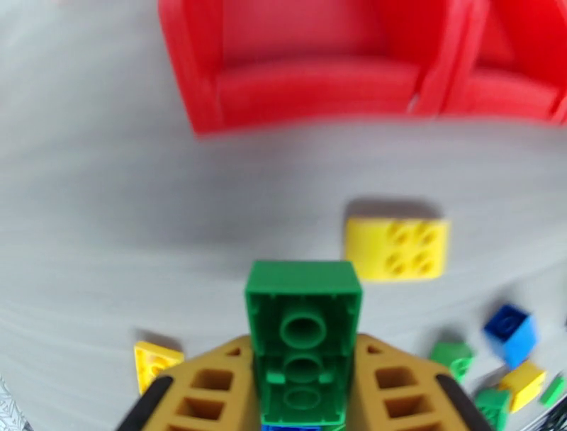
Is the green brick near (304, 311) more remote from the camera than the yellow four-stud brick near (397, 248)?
no
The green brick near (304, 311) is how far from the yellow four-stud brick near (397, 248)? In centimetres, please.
8.7 centimetres
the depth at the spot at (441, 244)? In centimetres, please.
15.0 centimetres
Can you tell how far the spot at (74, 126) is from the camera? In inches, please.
5.9 inches
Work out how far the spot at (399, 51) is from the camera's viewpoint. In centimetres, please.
14.0 centimetres
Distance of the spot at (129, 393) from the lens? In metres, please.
0.160 metres
